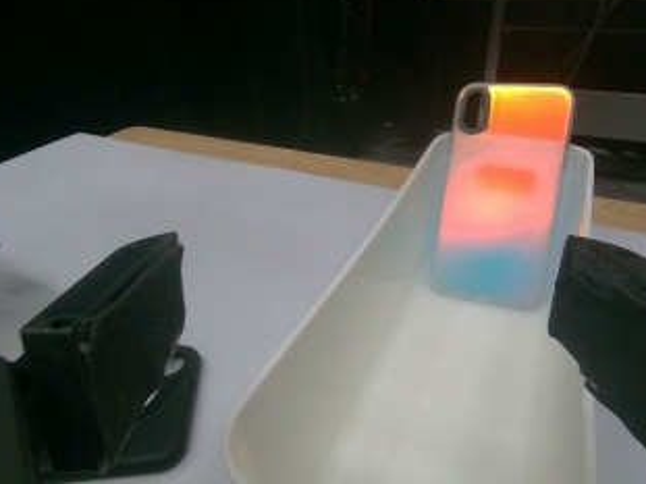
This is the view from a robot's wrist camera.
Okay, and how long is the frosted phone case, in mm? Format: JSON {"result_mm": 142}
how wide the frosted phone case is, in mm? Format: JSON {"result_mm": 69}
What distance separates the frosted phone case from the camera, in mm? Format: JSON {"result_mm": 297}
In this picture, how far from the camera is the white tray, in mm? Format: JSON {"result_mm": 253}
Report the point-to-point distance between the white tray at (418, 385) and the frosted phone case at (507, 152). Use mm. Format: JSON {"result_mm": 161}
